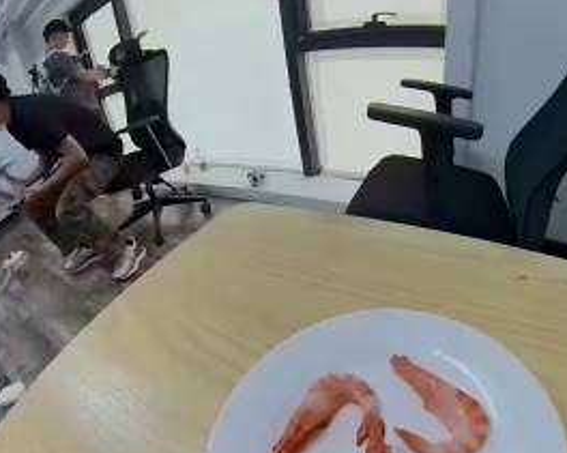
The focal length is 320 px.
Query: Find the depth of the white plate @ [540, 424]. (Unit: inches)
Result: 3.5 in
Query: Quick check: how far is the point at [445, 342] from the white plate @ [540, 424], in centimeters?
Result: 6.2 cm
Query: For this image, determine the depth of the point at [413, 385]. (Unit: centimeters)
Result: 12.7 cm
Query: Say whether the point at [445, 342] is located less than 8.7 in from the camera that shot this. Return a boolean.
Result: True
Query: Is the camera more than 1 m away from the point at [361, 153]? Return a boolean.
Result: True
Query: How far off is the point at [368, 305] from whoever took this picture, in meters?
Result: 0.188 m
